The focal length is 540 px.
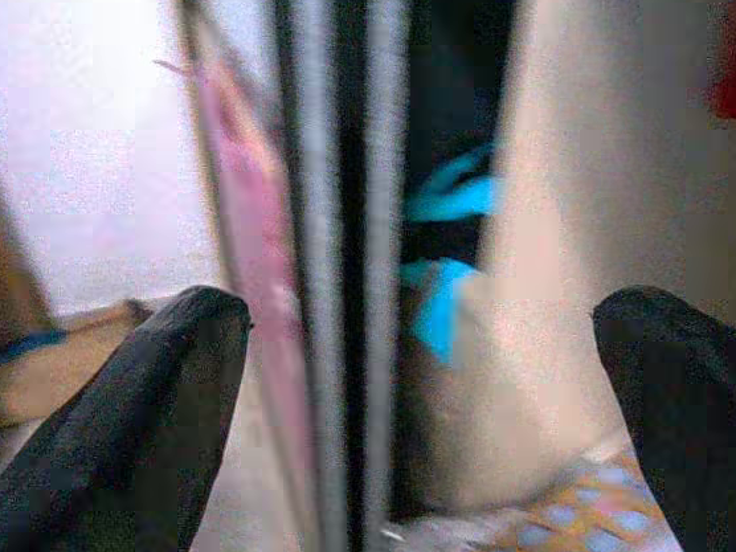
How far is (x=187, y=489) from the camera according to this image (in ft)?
0.246

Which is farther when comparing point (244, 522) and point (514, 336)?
point (244, 522)

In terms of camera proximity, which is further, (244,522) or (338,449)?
(244,522)

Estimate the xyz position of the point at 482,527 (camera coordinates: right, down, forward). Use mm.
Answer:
(118, 258, 546)

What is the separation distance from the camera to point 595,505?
51.7cm

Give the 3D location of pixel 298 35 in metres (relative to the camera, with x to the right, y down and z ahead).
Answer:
(-0.032, -0.110, 0.246)

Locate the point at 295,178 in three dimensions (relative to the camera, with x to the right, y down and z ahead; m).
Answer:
(-0.039, -0.053, 0.294)

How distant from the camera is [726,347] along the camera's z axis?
0.070 meters

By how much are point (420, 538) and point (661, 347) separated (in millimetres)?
516

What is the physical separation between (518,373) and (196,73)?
30.51 inches

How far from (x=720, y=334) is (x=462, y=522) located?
53.8 cm

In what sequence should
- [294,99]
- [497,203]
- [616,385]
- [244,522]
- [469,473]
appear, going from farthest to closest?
1. [244,522]
2. [469,473]
3. [497,203]
4. [294,99]
5. [616,385]

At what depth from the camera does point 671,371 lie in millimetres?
76

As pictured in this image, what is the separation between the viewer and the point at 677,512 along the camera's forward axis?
7.7 centimetres

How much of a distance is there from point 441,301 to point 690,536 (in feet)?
1.352

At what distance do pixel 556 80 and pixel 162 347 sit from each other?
319mm

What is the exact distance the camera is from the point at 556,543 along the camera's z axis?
0.492 m

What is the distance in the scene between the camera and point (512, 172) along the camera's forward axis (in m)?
0.365

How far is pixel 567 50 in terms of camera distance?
318 millimetres

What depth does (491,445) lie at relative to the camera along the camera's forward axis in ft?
1.692

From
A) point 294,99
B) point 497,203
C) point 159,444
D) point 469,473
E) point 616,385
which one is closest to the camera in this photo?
point 159,444

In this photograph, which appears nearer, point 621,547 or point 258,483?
point 621,547
